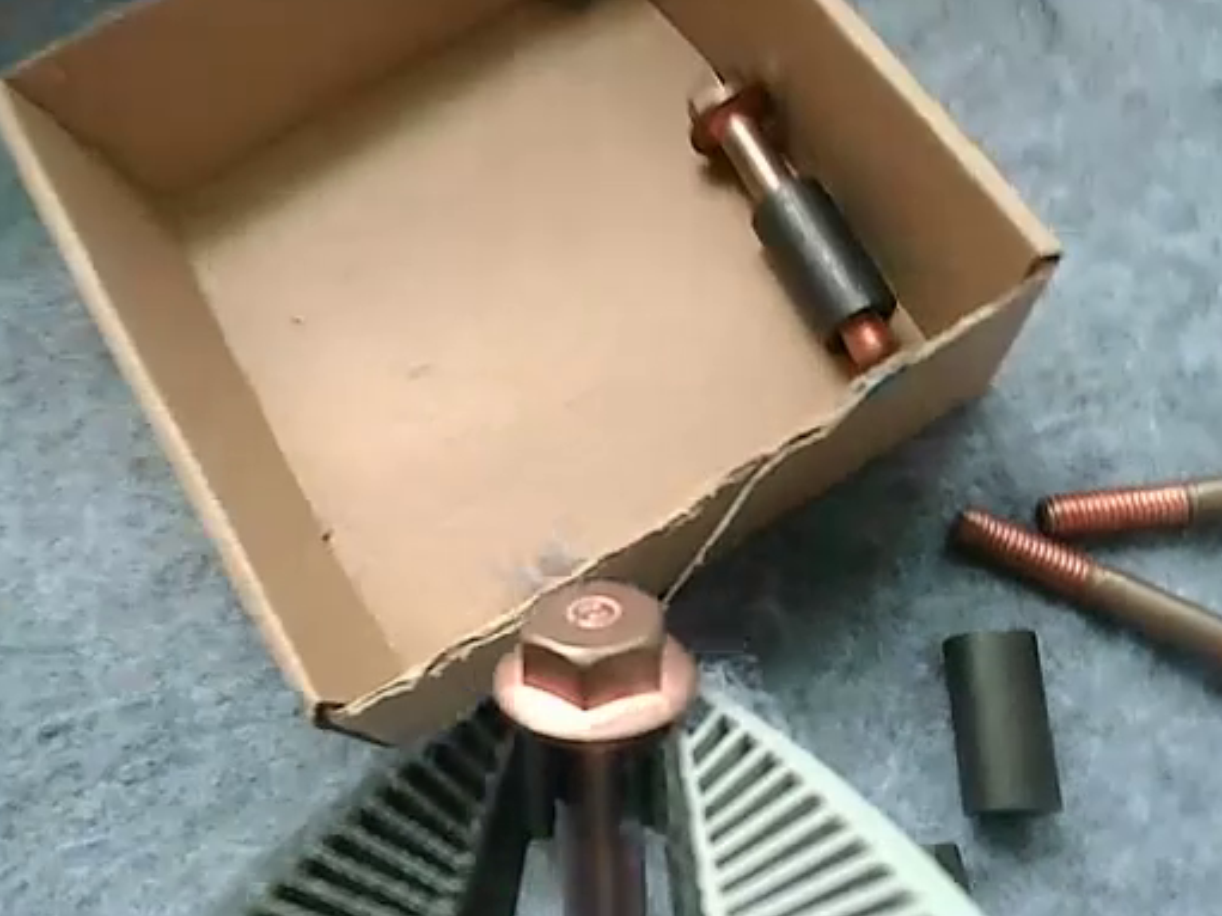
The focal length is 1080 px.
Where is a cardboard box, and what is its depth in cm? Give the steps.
Position in the image: (223, 467)
Edges: (155, 432), (879, 36)
Span in pixels = sqrt((879 - 155)^2 + (432 - 36)^2) = 825 px
Physical span: about 15.2 cm
Depth = focal length * physical span / span in pixels = 1080 * 15.2 / 825 = 19.9 cm
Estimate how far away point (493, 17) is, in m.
0.274
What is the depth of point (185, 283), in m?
0.250
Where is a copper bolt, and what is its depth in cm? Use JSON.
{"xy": [594, 663], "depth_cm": 10.8}
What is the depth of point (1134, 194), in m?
0.247
